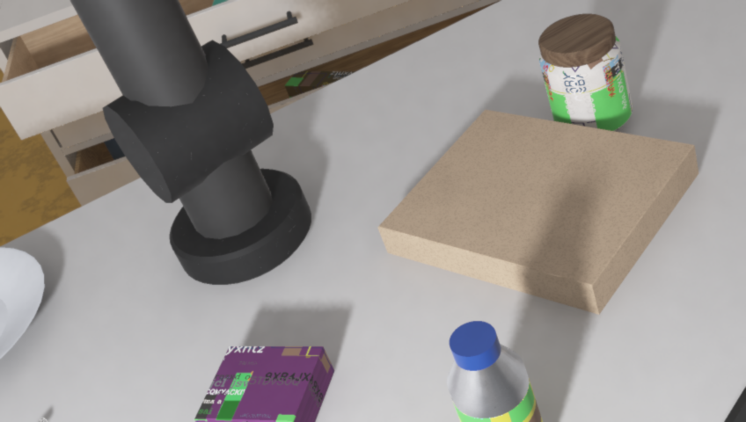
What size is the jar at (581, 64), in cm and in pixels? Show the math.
Physical size ≈ 10.0 cm
Endpoints: (572, 16), (594, 127)
Size in pixels = sqrt((594 - 572)^2 + (127 - 16)^2) = 113 px
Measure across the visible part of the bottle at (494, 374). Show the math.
Physical size ≈ 5.0 cm
Endpoints: (448, 390), (523, 365)
Size in pixels = sqrt((523 - 448)^2 + (390 - 365)^2) = 79 px
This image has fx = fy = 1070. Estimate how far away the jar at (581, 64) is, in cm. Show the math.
Depth = focal length * physical size / size in pixels = 1070 * 10.0 / 113 = 94.7 cm
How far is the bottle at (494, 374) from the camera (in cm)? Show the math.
Depth = focal length * physical size / size in pixels = 1070 * 5.0 / 79 = 67.7 cm
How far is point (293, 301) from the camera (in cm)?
92.0
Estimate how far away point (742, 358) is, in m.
0.732
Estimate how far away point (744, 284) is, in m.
0.782
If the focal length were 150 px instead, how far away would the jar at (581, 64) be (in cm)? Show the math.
Depth = focal length * physical size / size in pixels = 150 * 10.0 / 113 = 13.3 cm
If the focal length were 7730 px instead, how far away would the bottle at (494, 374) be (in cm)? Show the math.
Depth = focal length * physical size / size in pixels = 7730 * 5.0 / 79 = 489.2 cm
